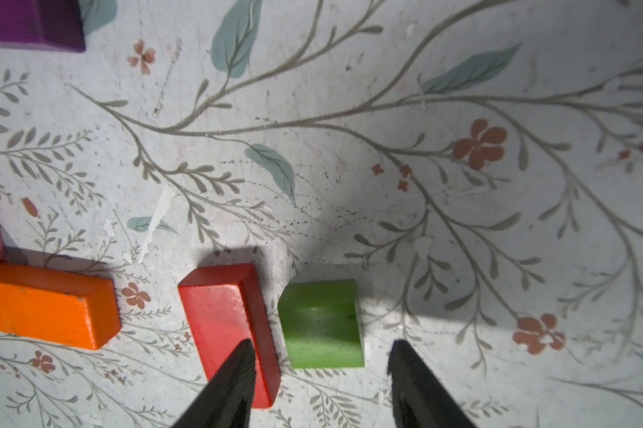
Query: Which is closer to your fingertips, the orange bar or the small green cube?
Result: small green cube
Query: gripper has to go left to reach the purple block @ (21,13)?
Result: yes
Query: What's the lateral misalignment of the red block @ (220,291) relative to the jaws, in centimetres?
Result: left 4.3
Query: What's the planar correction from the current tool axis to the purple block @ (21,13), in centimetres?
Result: left 10.1 and up 10.3
